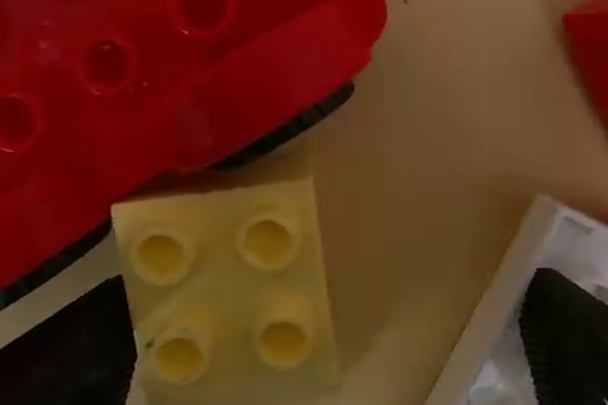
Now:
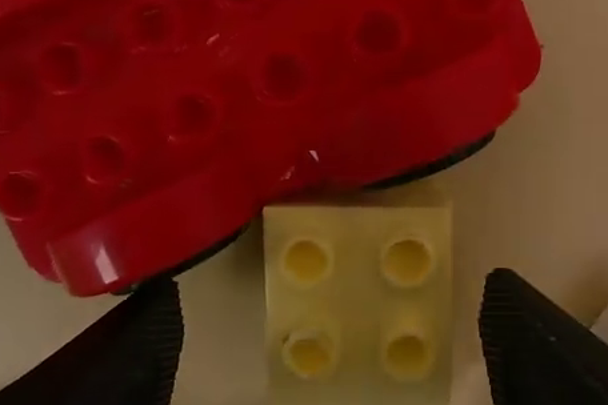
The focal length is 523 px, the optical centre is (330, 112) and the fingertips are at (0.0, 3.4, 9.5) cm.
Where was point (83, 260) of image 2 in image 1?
out of view
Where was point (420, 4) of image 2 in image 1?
out of view
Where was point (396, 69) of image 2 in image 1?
[229, 41]
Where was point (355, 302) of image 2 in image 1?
[220, 293]
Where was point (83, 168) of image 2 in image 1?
out of view
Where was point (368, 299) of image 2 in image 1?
[234, 288]
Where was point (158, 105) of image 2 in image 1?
out of view
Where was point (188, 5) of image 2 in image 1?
out of view
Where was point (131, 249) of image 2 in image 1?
out of view
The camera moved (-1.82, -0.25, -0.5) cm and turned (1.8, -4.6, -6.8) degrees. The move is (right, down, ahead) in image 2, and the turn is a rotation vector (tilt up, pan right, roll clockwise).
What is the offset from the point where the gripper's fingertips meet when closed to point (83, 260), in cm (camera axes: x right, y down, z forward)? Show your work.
Same point in image 1: out of view, so can't triangulate
Estimated depth ≈ 8.1 cm
Right of the camera = (x − centre x) × depth / focal length = (83 − 330) × 8.1 / 523 = -3.8 cm
Down from the camera = (y − centre y) × depth / focal length = (260 − 112) × 8.1 / 523 = 2.3 cm
From the fingertips = (right, down, depth) − fingertips = (-3.8, 2.3, 8.1) − (0.0, 3.4, 9.5) = (-3.8, -1.1, -1.4) cm
Is that point where the fingertips would close? maybe
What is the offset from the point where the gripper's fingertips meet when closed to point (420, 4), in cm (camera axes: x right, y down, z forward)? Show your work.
Same point in image 1: out of view, so can't triangulate
Estimated depth ≈ 8.2 cm
Right of the camera = (x − centre x) × depth / focal length = (420 − 330) × 8.2 / 523 = 1.4 cm
Down from the camera = (y − centre y) × depth / focal length = (4 − 112) × 8.2 / 523 = -1.7 cm
From the fingertips = (right, down, depth) − fingertips = (1.4, -1.7, 8.2) − (0.0, 3.4, 9.5) = (1.4, -5.1, -1.3) cm
Is that point where the fingertips would close? no
